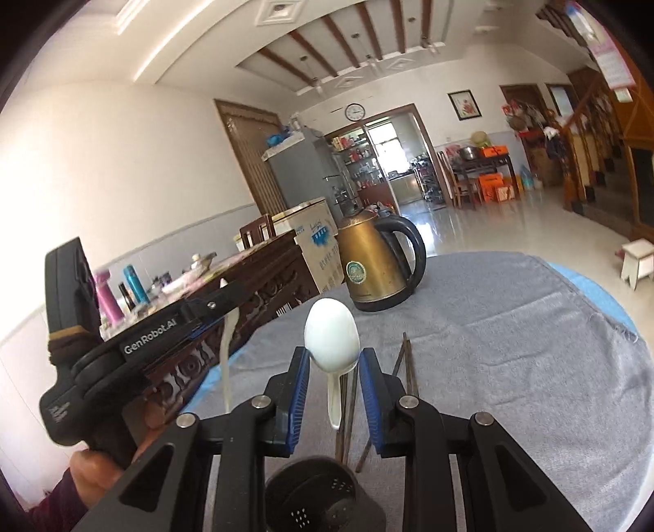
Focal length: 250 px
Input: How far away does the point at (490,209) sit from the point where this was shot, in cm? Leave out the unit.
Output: 298.4
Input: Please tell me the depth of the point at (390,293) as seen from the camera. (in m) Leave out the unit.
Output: 0.539
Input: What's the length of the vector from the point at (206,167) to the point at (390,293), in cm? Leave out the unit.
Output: 222.5
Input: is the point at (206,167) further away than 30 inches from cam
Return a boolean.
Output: True
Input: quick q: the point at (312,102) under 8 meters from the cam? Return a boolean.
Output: True
